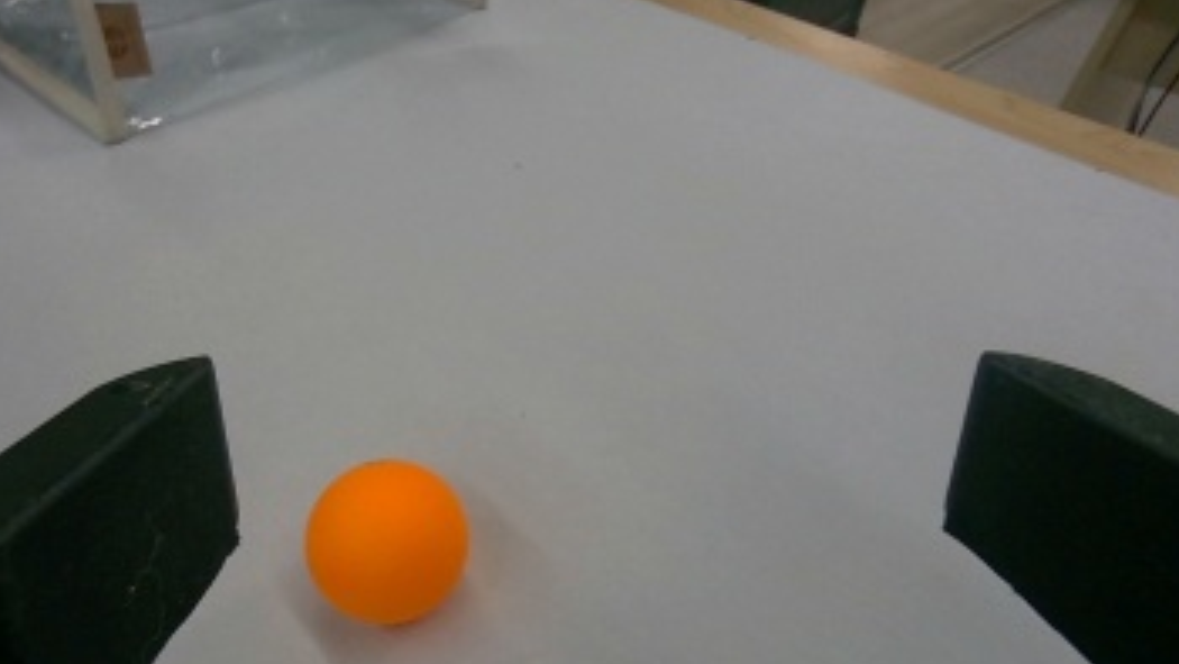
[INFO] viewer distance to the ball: 6.7 inches.
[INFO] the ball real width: 1.5 inches.
